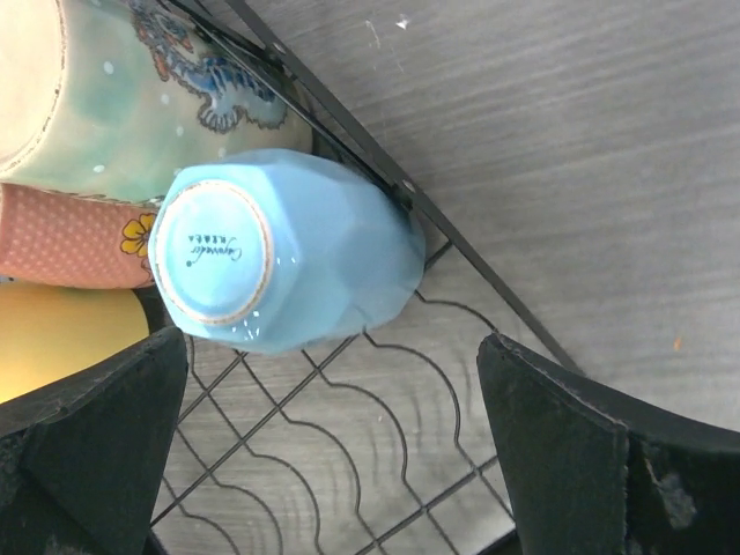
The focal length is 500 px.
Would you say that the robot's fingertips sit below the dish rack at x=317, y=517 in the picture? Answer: no
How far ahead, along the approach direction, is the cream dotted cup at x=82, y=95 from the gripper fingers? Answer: 5.9 centimetres
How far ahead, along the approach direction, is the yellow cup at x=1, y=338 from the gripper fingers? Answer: 5.4 centimetres
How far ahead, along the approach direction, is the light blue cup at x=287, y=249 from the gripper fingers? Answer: 2.4 centimetres
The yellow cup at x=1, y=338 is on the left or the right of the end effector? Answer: left
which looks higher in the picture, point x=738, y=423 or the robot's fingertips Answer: the robot's fingertips
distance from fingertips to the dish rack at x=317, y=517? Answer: 17.8 centimetres
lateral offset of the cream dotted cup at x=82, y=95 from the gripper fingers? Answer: left by 7.6 centimetres
